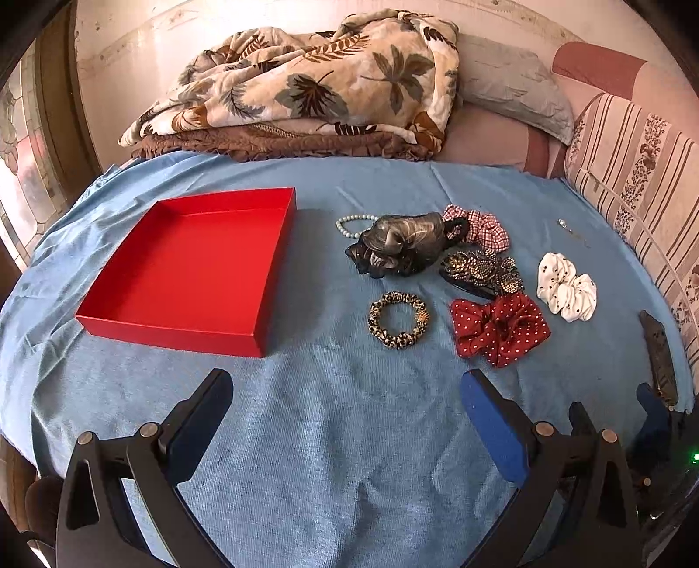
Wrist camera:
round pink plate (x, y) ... not in frame
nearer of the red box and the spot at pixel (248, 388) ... spot at pixel (248, 388)
